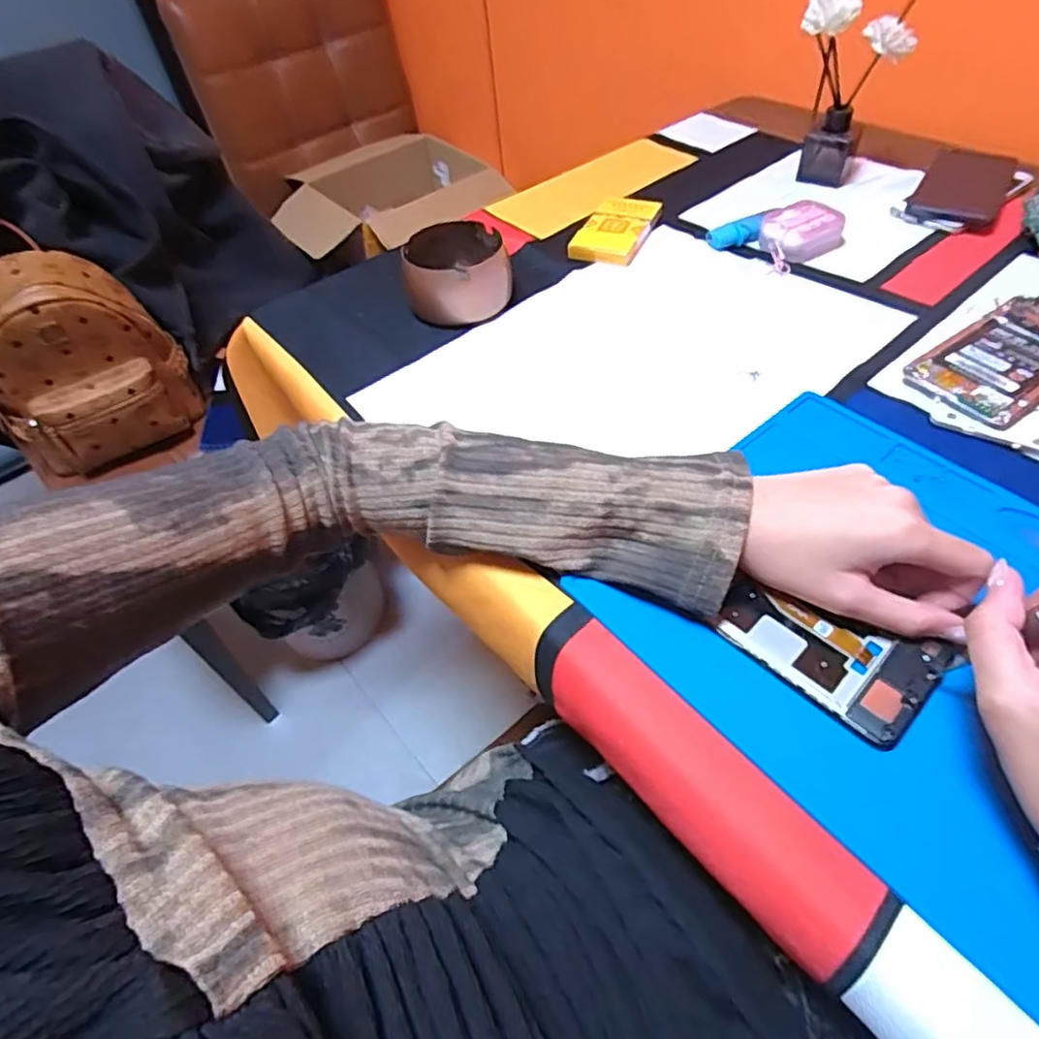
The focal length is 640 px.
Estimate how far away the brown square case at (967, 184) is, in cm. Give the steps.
Endpoints: (905, 199), (1007, 199)
True span ~ 9.2 cm
Span in pixels = 1007 - 905 = 102 px
Distance = focal length * true span / span in pixels = 640 * 9.2 / 102 = 57.7 cm
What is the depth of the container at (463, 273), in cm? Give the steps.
Endpoints: (402, 272), (512, 272)
True span ~ 9.1 cm
Span in pixels = 512 - 402 = 110 px
Distance = focal length * true span / span in pixels = 640 * 9.1 / 110 = 52.9 cm
